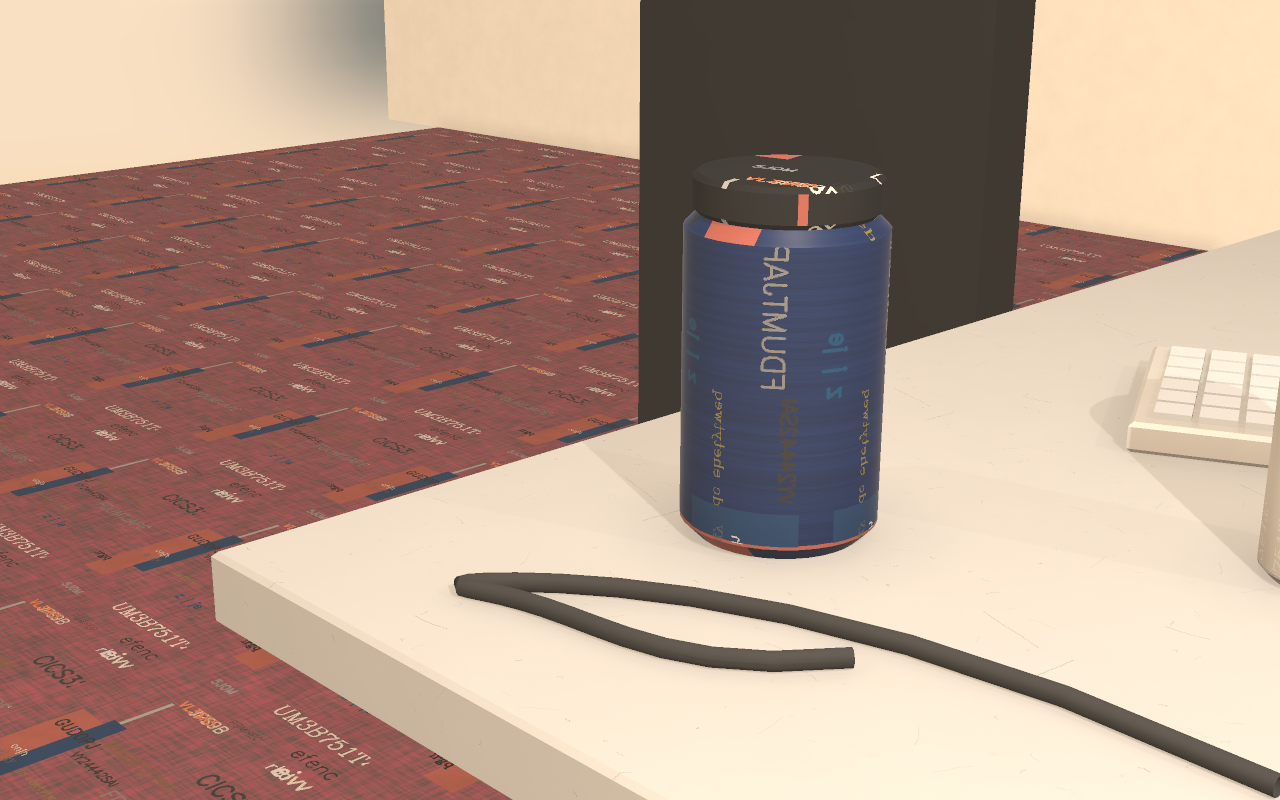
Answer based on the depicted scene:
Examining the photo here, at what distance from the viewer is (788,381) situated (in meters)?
0.604

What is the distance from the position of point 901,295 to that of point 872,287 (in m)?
1.453

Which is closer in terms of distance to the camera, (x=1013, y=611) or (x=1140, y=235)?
(x=1013, y=611)

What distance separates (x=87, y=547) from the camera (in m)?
2.413

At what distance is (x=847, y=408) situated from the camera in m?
0.614

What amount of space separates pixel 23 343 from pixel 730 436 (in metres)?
3.051

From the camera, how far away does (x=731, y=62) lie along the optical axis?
2158mm

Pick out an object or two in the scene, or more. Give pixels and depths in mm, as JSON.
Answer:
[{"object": "jar", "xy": [783, 353], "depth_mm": 601}]

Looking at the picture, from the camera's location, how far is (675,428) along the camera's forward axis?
773 millimetres

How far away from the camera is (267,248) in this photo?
13.782 ft

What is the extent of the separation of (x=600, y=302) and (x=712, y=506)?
3.103 metres

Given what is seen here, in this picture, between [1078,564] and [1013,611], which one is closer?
[1013,611]

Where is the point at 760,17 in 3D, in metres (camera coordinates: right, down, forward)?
(0.149, -0.472, 2.108)

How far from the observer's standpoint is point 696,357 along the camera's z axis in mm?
622

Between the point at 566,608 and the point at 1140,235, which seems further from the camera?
the point at 1140,235

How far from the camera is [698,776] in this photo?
1.587ft

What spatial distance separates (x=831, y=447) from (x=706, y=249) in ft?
0.277

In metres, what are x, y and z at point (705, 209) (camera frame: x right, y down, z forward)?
(0.023, -0.068, 0.607)
